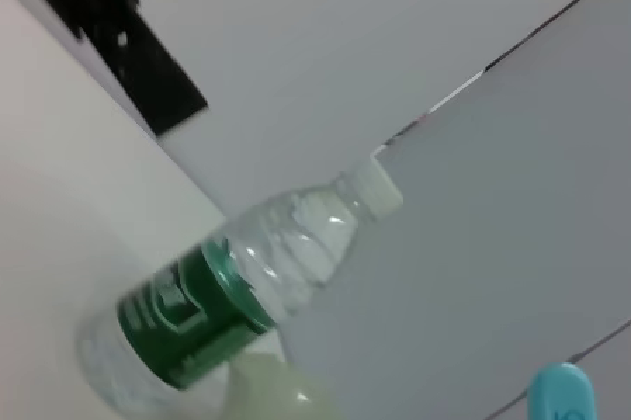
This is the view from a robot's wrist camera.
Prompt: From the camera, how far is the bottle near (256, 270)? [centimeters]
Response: approximately 41.4 cm

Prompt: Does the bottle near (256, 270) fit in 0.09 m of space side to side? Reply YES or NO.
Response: YES

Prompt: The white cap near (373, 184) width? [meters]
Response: approximately 0.018 m

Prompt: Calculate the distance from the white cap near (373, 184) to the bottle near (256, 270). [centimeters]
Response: approximately 7.1 cm

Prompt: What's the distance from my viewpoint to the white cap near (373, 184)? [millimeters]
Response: approximately 418 mm

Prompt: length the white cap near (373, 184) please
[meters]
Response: approximately 0.029 m

